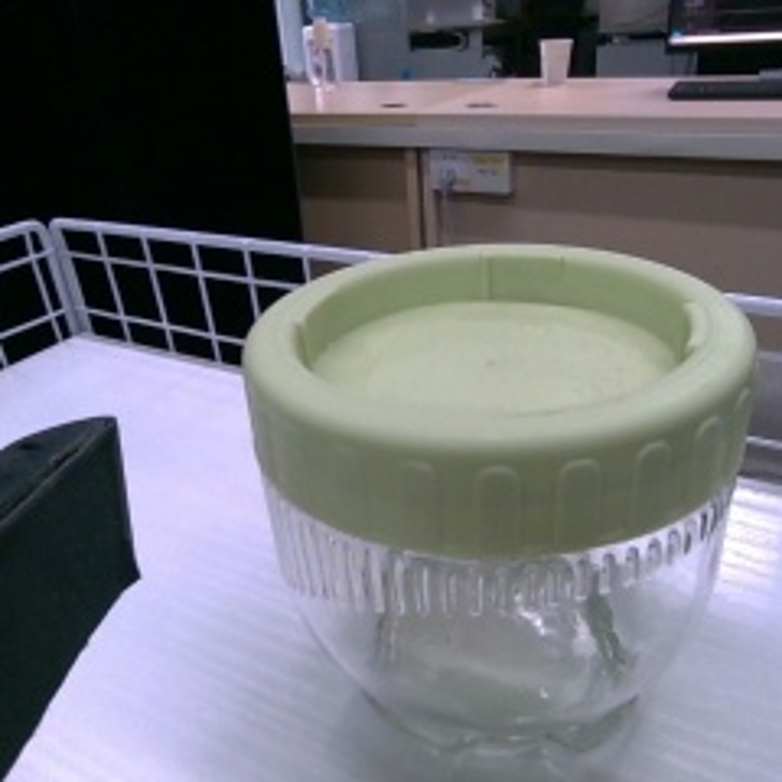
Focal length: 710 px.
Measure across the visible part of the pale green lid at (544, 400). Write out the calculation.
Physical size ~ 6.9 cm
Opposite edges: (252, 400), (751, 400)
Apparent size = 751 - 252 = 499 px
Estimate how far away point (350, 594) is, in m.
0.105
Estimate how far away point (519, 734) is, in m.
0.118
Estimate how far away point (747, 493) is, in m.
0.191
